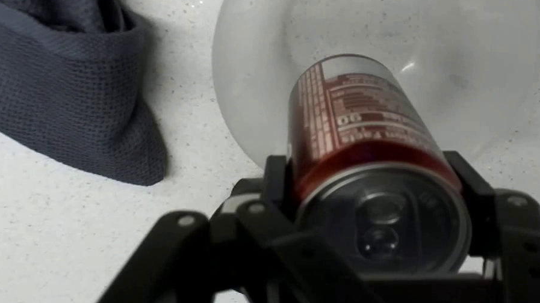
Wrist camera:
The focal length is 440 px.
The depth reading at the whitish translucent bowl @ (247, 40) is 10.8 inches.
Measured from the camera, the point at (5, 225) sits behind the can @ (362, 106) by 12.1 inches.
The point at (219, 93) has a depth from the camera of 10.9 inches.
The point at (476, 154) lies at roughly 13.0 inches from the camera.
